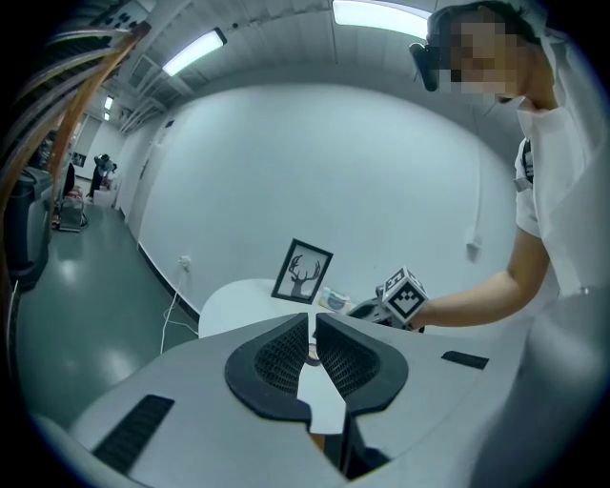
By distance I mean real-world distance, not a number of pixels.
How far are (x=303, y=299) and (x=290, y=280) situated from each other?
92 millimetres

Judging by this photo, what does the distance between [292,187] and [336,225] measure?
13.31 inches

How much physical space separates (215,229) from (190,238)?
30.3cm

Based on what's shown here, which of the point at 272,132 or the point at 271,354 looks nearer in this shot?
the point at 271,354

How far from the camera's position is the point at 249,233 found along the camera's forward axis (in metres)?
0.83

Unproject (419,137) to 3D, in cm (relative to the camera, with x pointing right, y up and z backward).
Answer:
(70.0, 66.7, -65.4)

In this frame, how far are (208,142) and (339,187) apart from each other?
1270mm

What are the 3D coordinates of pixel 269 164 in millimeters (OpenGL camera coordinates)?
(-253, 502, -836)

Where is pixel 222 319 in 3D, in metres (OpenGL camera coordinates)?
(-0.180, -0.160, -0.253)

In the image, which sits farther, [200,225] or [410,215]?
[200,225]

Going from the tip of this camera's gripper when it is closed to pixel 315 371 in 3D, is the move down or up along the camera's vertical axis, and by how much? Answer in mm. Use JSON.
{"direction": "down", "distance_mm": 192}

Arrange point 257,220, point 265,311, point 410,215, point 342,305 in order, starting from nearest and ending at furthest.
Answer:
1. point 265,311
2. point 342,305
3. point 410,215
4. point 257,220

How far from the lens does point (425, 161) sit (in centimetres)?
64.6

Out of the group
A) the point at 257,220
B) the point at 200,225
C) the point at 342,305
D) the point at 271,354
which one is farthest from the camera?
the point at 200,225

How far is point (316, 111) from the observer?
2.620 feet

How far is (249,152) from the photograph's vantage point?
34.57 inches

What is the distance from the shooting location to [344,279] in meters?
0.71

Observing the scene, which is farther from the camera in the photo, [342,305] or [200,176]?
[200,176]

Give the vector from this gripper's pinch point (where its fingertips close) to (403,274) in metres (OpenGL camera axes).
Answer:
(0.173, -0.006, -0.135)

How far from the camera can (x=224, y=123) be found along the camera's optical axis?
0.98m

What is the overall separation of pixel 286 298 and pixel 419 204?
31.43 inches

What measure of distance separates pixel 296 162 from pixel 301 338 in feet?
2.95

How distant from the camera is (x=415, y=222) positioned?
0.65 metres

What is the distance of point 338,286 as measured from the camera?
27.90 inches

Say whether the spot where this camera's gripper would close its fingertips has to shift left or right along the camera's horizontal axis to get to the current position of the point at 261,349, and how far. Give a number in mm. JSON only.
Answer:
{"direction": "left", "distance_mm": 31}

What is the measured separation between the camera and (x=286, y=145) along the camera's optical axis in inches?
32.35

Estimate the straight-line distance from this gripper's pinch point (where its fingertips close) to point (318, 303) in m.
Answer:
0.45
